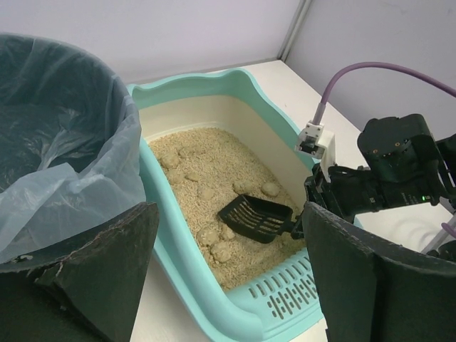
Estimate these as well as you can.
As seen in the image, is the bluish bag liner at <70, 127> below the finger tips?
no

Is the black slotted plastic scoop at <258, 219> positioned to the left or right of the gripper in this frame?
right

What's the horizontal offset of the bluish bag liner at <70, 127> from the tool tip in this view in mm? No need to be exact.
left 210mm

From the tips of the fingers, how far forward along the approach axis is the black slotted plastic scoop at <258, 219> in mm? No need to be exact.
188mm

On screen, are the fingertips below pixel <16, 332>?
no

